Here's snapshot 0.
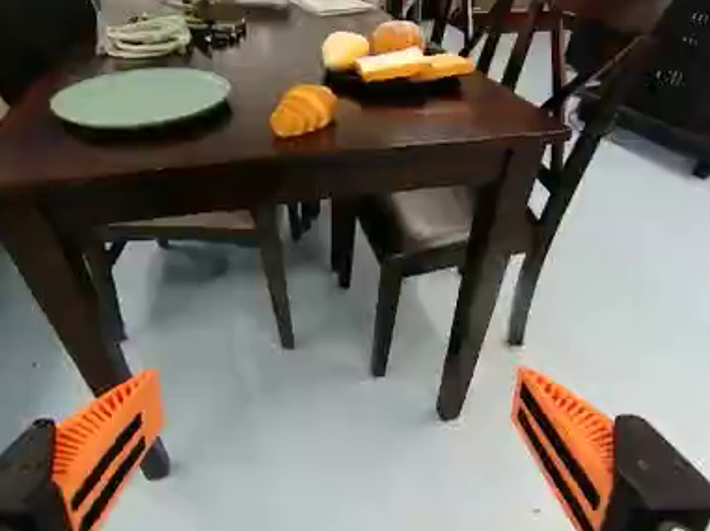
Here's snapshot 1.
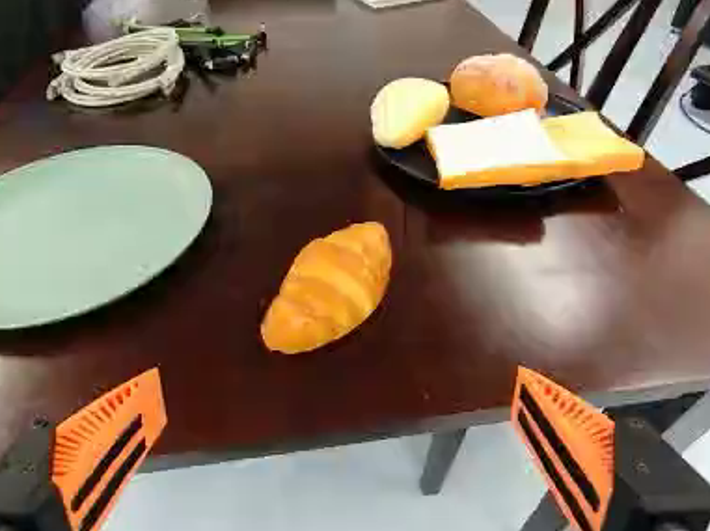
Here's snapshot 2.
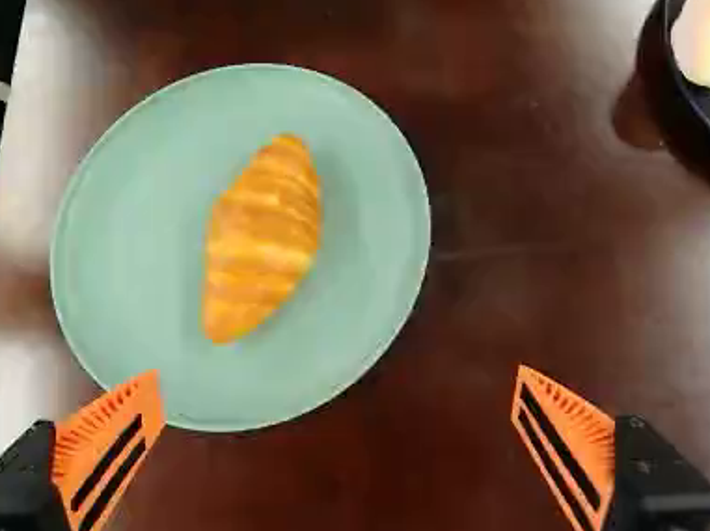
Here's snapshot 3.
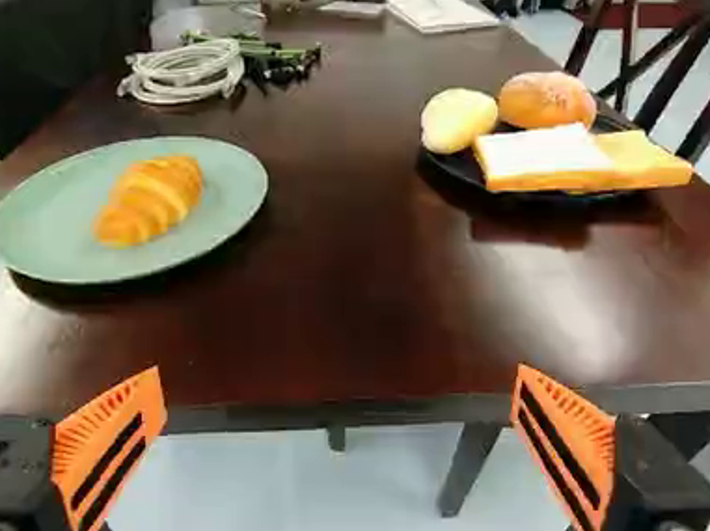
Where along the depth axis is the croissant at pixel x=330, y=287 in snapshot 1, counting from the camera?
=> 30.0 centimetres
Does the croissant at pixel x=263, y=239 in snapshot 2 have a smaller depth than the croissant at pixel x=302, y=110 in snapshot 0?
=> yes
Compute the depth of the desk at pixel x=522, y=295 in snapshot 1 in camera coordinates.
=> 34.6 centimetres
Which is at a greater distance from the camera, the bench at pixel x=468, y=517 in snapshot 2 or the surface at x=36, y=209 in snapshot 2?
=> the surface at x=36, y=209 in snapshot 2
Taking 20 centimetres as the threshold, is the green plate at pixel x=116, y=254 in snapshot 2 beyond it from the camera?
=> yes
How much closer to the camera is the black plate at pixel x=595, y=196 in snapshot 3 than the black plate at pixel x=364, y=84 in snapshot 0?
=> 32.7 centimetres
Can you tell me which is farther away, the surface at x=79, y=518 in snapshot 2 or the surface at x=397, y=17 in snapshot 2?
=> the surface at x=397, y=17 in snapshot 2
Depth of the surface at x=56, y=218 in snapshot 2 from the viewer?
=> 30.5 centimetres
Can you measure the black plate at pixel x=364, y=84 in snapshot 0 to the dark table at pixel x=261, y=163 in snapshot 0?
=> 29.7 centimetres
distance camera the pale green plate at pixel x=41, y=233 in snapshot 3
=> 39.4 centimetres
